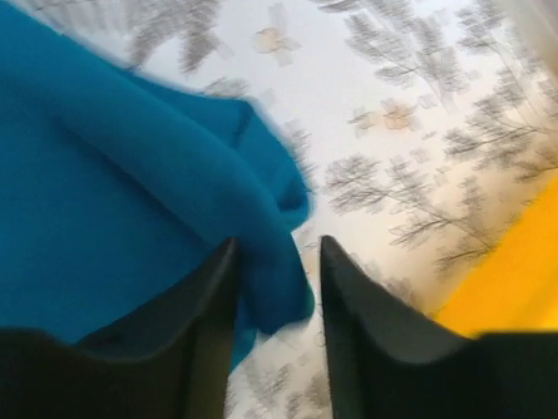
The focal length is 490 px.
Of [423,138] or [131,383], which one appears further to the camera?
[423,138]

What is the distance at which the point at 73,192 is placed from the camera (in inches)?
6.03

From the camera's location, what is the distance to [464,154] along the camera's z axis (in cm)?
21.9

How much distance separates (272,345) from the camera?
19.7 cm

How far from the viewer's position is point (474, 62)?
21.6 centimetres

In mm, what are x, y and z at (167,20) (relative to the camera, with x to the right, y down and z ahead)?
(-39, -66, 170)

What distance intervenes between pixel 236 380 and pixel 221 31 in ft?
0.432

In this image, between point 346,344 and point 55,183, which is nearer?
point 346,344

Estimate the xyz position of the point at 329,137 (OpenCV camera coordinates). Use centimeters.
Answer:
(2.0, -2.9, 19.6)

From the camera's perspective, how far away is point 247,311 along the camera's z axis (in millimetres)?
166

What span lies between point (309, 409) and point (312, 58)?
0.142 m

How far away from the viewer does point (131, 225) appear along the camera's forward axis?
158mm

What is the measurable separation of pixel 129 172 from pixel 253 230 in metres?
0.042

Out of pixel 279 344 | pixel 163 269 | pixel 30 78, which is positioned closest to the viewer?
pixel 30 78

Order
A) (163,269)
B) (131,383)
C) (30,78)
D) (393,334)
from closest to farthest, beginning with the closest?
1. (131,383)
2. (393,334)
3. (30,78)
4. (163,269)

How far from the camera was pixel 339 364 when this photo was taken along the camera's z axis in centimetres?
9.0

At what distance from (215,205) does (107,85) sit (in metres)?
0.046

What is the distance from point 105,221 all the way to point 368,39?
123 millimetres

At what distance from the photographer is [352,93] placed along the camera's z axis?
0.647ft

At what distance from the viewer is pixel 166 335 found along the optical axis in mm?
77

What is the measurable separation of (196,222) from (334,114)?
3.00 inches

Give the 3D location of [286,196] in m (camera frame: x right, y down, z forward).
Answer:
(0.003, -0.005, 0.187)

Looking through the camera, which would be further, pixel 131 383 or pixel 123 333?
pixel 123 333
